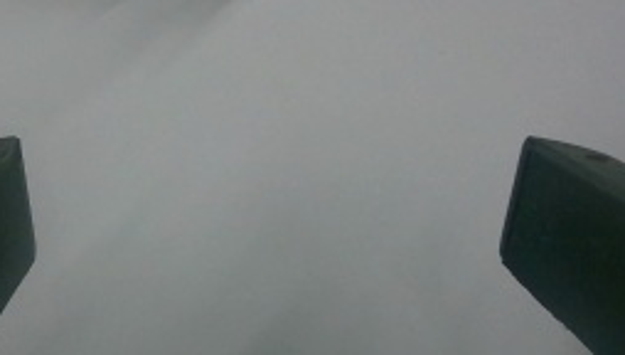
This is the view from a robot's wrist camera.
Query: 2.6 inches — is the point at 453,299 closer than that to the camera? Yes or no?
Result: No
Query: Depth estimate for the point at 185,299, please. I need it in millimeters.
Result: Along the camera's viewing axis, the point at 185,299 is 144 millimeters out.
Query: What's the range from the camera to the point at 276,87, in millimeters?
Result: From the lens, the point at 276,87 is about 197 millimeters away.
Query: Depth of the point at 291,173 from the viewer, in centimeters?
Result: From the lens, the point at 291,173 is about 17.1 centimeters away.
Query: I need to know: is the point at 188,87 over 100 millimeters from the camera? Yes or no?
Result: Yes
